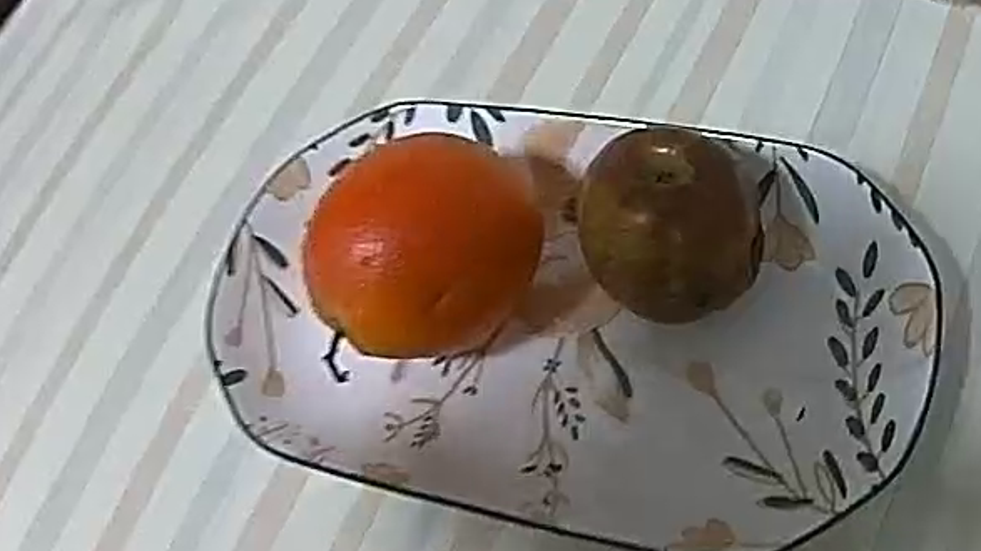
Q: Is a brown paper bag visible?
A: No.
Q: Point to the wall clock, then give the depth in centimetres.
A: I can't tell, because I don't see any wall clock.
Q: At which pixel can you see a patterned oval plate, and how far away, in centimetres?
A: <801, 486>, 33cm
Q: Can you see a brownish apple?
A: Yes.
